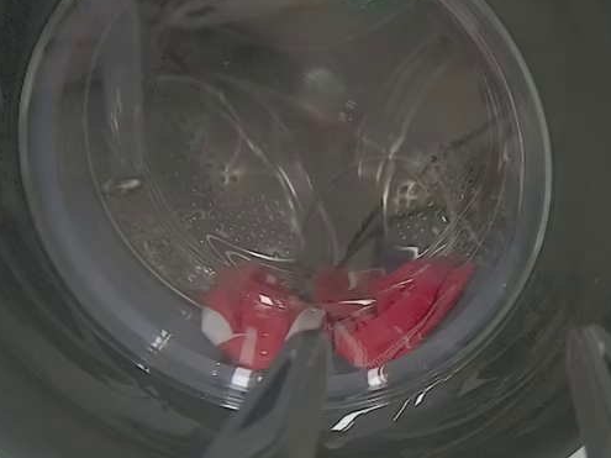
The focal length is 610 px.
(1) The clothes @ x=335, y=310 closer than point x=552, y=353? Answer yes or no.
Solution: No.
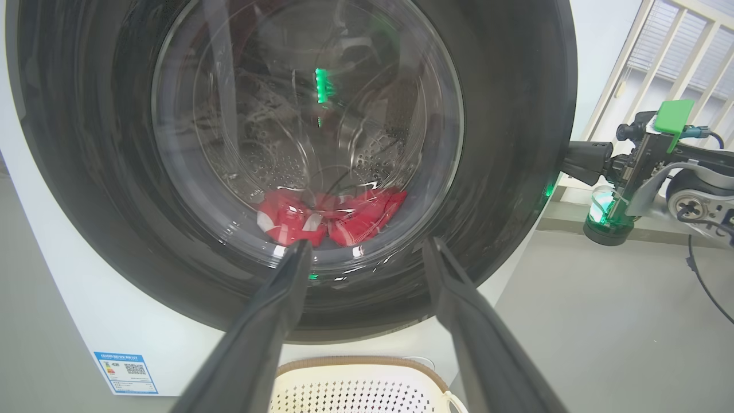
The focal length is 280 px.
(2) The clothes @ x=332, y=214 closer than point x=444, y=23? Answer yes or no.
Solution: No.
